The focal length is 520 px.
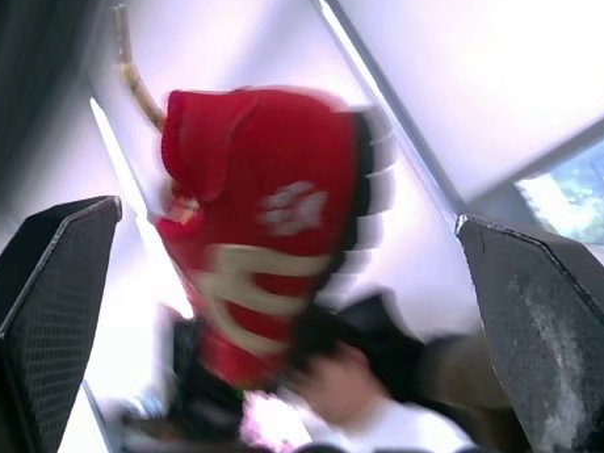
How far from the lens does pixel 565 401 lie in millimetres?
77

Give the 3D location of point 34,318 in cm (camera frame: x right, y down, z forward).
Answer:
(-3.6, 1.2, 6.7)

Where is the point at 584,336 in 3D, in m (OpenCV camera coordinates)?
(0.038, 0.015, 0.073)

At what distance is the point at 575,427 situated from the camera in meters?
0.07

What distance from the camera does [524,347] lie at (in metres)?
0.09

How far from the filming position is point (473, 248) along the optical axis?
106 millimetres

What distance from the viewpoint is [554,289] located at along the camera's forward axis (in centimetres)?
8.0

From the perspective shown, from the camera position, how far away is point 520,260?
0.09 metres

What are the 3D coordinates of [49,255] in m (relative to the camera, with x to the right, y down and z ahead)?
(-0.036, 0.004, 0.071)

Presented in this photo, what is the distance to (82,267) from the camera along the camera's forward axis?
0.08m

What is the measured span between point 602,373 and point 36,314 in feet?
0.25

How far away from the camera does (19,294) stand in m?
0.07

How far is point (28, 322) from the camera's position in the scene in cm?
6.5
